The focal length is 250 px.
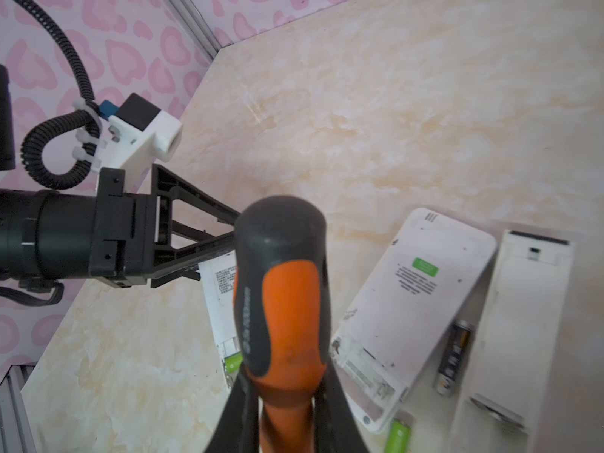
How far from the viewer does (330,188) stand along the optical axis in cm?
26.1

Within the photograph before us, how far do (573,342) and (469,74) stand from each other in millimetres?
213

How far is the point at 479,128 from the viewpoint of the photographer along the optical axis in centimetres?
22.0

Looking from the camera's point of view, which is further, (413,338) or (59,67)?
(59,67)

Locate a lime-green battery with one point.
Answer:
(232, 363)

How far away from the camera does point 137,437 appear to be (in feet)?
0.785

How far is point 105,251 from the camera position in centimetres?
13.9

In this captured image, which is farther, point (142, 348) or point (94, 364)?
point (94, 364)

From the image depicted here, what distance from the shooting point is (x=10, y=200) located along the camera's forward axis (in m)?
0.140

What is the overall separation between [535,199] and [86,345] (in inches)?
20.55

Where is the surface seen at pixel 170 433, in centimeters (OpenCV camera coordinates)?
(-12.2, 18.0, 22.6)

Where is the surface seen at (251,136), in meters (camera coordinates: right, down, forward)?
(-0.075, -0.123, 0.365)

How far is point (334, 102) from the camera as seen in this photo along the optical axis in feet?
1.027

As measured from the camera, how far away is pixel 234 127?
0.398 meters

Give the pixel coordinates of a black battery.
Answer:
[454, 355]

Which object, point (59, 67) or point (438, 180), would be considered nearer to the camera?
point (438, 180)

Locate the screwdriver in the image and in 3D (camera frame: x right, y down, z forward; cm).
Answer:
[285,298], at (-0.4, 1.6, 6.0)

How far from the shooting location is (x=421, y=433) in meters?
0.155

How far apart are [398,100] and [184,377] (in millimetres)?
340

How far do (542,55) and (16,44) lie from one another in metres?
0.669
